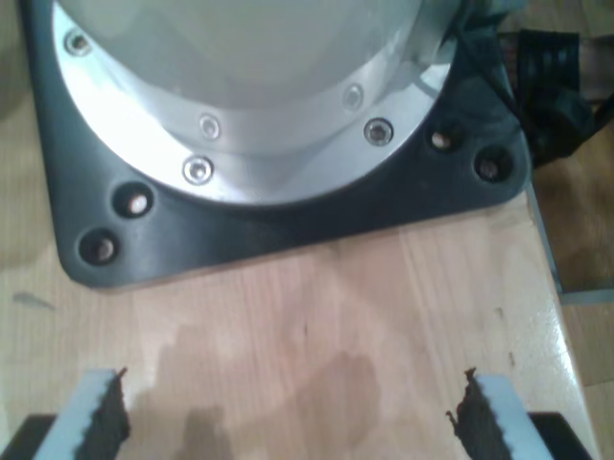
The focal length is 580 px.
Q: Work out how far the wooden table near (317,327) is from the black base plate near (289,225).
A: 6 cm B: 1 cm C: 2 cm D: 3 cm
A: D
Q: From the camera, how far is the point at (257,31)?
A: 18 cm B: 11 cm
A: B
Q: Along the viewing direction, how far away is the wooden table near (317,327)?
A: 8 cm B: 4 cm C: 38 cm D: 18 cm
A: D
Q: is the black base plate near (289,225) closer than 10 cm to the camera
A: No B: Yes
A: A
